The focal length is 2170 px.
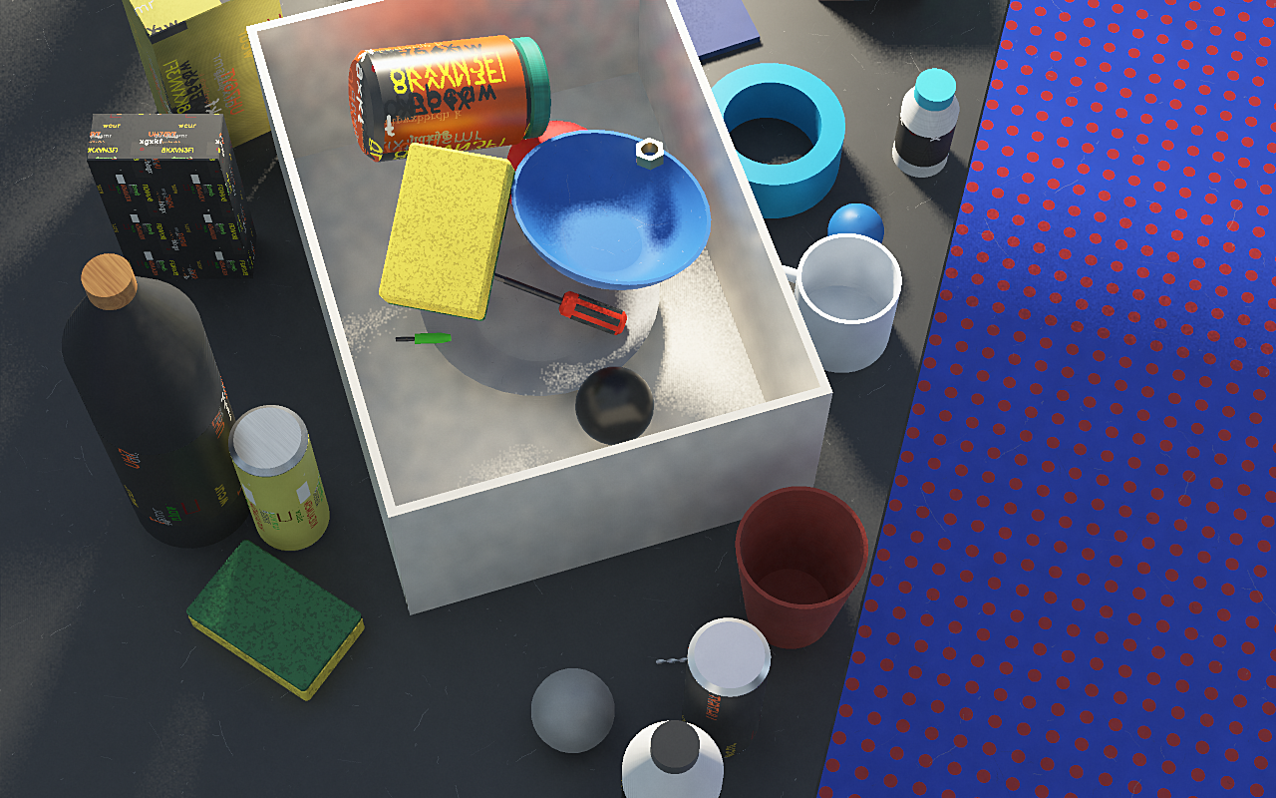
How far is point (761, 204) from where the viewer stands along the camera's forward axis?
1.66 m

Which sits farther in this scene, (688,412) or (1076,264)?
(1076,264)

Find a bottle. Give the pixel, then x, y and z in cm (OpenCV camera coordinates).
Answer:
(156,403), at (-30.0, 0.3, 135.2)

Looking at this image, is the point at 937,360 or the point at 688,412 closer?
the point at 688,412

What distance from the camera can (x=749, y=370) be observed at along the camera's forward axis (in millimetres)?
1616

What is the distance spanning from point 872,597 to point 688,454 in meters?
1.02

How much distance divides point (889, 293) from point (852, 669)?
85.8 centimetres

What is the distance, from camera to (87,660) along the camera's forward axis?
150.9 cm

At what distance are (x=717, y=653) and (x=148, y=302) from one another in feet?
1.36

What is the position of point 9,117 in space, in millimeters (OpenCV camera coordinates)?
(-496, -222, 1713)

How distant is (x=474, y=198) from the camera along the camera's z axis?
1492 millimetres

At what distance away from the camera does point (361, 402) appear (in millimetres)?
1413

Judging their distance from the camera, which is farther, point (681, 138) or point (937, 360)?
point (937, 360)

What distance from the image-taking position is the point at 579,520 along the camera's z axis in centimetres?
147.4

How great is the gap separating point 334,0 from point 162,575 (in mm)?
513

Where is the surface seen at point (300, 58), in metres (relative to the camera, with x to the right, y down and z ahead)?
(-0.247, -0.249, 1.588)

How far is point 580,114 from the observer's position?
171.8 cm

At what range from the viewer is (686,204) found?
1.56 m

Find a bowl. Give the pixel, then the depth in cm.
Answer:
(609, 210), 157.7 cm
